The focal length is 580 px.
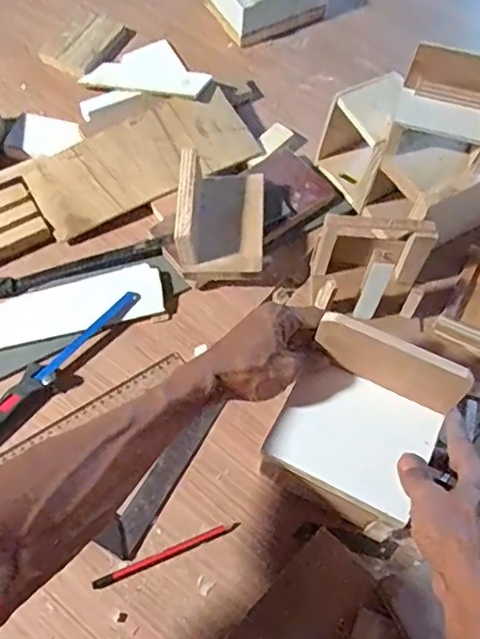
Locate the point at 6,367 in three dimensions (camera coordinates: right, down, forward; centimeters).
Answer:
(-24.8, 5.1, 60.4)

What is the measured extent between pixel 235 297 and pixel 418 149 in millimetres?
252

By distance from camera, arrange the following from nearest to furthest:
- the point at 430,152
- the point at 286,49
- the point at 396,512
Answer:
the point at 396,512
the point at 430,152
the point at 286,49

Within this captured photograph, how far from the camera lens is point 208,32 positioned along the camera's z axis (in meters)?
0.871

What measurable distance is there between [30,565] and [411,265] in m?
0.479

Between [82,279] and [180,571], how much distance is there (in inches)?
12.89

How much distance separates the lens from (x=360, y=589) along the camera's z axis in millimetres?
497

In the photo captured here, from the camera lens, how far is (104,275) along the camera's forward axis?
64.8 centimetres

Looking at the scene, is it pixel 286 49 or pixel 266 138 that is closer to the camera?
pixel 266 138

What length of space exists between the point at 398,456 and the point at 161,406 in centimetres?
20.5

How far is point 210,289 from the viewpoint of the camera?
0.660m

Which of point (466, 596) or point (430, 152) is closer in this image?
point (466, 596)

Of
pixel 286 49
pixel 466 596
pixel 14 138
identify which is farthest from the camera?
pixel 286 49

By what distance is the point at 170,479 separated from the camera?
0.556m

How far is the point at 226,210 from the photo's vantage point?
26.17 inches

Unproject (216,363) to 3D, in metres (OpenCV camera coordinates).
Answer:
(-0.019, 0.035, 0.453)

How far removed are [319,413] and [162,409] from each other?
0.148 m

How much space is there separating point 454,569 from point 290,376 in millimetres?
176

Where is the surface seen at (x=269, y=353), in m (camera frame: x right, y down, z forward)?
(0.023, 0.027, 0.464)

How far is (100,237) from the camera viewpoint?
687mm

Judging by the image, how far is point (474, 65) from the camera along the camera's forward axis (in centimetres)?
57.4

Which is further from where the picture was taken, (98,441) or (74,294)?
(74,294)

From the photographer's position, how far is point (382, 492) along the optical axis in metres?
0.470
